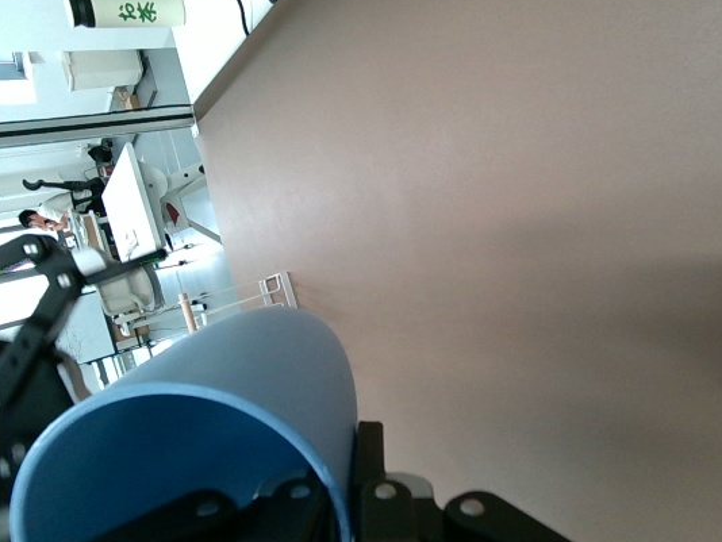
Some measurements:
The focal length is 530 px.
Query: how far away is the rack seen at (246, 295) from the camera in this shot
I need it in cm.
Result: 122.2 cm
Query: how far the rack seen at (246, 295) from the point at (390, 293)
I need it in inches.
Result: 24.8 in
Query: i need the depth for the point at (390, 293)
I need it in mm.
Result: 669 mm
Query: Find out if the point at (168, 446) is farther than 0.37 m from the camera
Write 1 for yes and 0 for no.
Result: 0
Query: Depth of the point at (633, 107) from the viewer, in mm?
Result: 337 mm
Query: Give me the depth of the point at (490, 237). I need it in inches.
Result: 19.2 in
